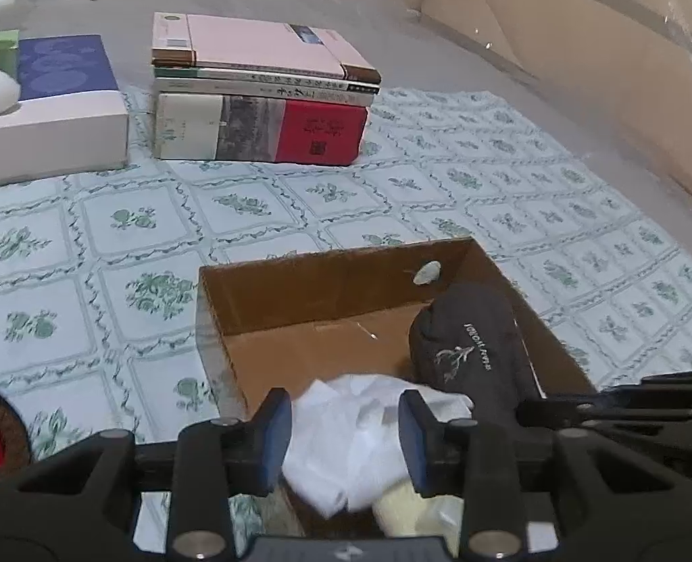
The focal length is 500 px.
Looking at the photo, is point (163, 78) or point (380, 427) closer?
point (380, 427)

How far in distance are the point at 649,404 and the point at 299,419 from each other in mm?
186

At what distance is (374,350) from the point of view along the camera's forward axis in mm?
356

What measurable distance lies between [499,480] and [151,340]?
279 millimetres

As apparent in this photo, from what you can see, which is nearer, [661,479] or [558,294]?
[661,479]

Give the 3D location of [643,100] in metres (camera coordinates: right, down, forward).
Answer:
(0.726, -0.441, 1.024)

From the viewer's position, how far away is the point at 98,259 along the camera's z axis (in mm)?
347

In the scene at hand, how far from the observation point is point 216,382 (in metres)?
0.28

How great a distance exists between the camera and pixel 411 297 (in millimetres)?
397

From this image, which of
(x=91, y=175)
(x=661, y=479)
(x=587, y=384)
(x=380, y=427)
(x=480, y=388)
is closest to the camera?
(x=661, y=479)

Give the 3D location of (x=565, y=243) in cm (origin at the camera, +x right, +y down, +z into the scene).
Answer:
(27.1, -4.6, 58.0)

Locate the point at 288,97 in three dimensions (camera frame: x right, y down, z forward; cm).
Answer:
(-5.8, -18.4, 48.3)

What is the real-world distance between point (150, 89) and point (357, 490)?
556mm

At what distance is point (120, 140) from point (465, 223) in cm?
35.9

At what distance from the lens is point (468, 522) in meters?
0.07

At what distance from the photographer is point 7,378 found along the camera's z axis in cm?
25.5

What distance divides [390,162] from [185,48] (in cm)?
26.9

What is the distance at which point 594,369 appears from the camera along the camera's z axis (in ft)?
1.36

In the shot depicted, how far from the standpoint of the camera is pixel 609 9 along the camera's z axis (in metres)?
1.04

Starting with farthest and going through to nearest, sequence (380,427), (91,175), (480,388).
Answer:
(91,175), (480,388), (380,427)

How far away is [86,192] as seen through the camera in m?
0.39

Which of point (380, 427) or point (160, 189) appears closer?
point (380, 427)

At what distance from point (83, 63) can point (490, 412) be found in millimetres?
529
